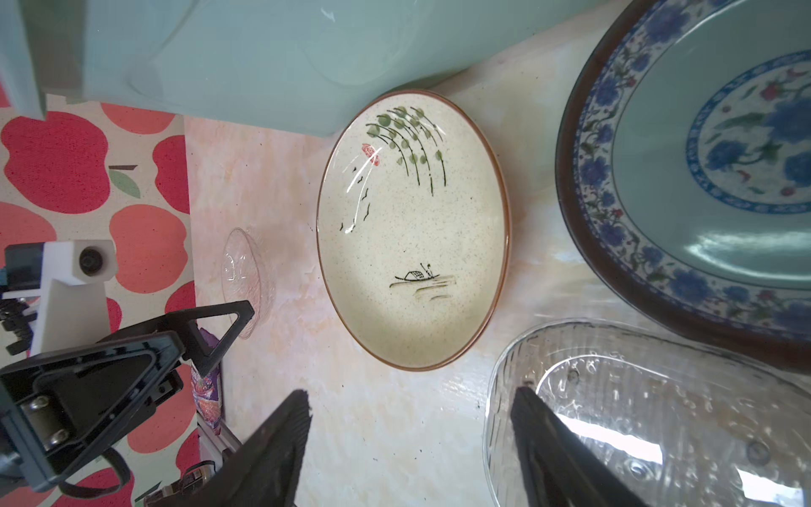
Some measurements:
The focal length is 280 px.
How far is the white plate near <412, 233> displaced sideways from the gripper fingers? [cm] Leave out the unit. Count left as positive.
-0.5
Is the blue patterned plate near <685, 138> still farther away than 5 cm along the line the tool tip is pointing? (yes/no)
yes
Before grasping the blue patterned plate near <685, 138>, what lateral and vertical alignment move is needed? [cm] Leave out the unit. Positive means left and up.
(-12.1, 7.0)
